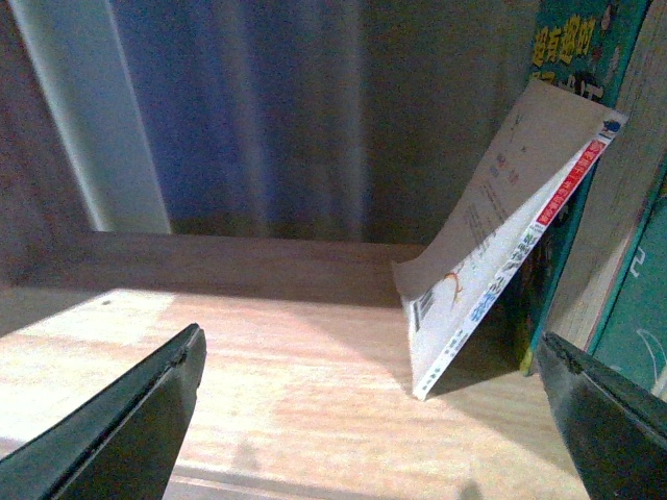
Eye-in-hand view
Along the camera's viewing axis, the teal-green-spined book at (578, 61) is 24 cm out.
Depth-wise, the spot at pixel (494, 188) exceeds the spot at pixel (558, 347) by 19 cm.
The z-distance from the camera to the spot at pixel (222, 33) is 52 cm.
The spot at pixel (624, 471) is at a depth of 8 cm.
